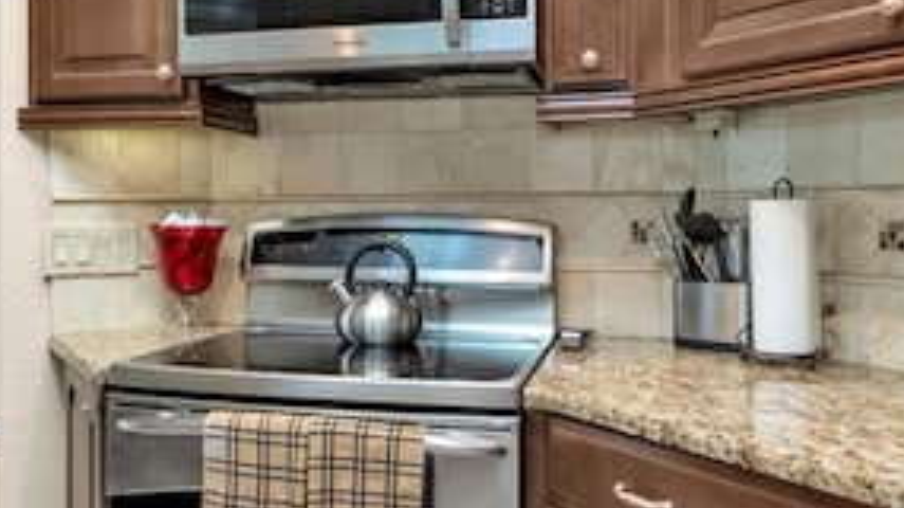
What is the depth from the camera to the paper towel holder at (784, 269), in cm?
174.6
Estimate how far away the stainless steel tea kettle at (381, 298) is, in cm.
201.2
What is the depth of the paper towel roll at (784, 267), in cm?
170.2
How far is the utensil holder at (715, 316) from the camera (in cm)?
187.3
